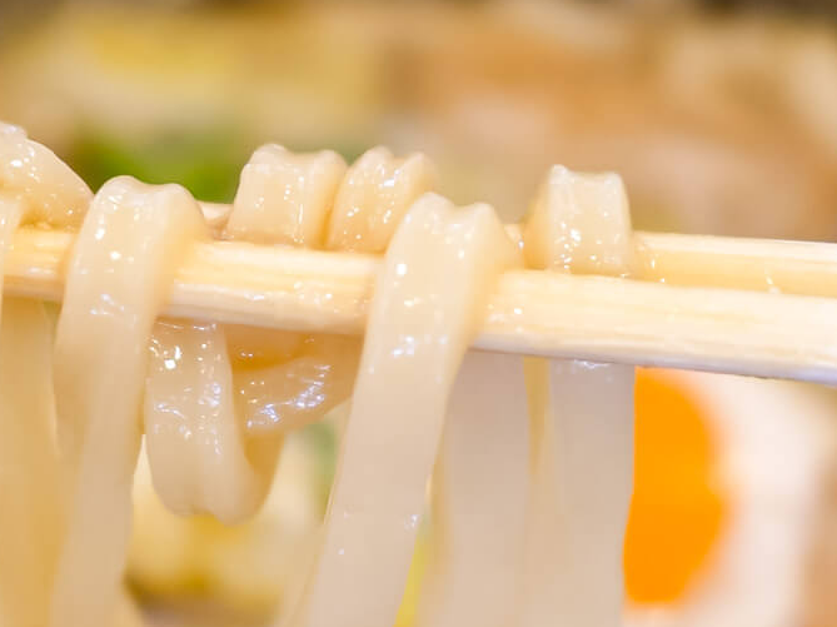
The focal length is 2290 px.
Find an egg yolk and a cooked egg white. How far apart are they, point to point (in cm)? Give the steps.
Egg yolk: at (672, 494), depth ≈ 25.9 cm
Cooked egg white: at (722, 550), depth ≈ 25.8 cm
Difference in the image plane ≈ 0.8 cm
Depth difference = 25.9 - 25.8 = 0.1 cm
Distance = √(difference in the image plane² + depth difference²) = √(0.8² + 0.1²) = 0.8 cm
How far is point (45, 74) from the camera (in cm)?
29.6
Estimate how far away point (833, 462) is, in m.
0.264
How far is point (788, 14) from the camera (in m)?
0.299
